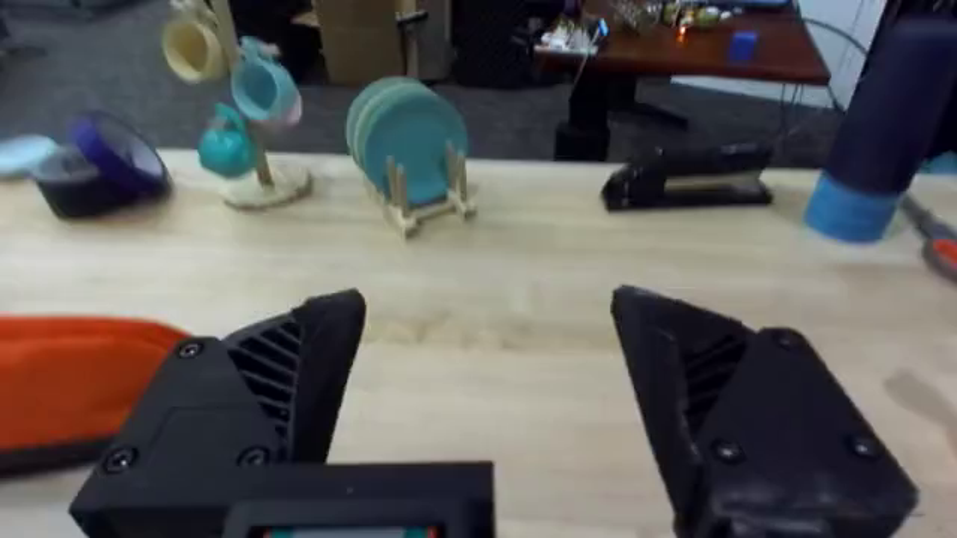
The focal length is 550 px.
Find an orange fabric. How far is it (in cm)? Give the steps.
Pixel: (78, 360)
Edges: (94, 319), (94, 440)
Span in the image = 440 - 319 = 121 px
True span: about 7.9 cm
Distance = focal length * true span / span in the image = 550 * 7.9 / 121 = 35.9 cm
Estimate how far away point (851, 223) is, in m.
0.536
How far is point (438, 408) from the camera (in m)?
0.396
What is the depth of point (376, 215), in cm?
59.2
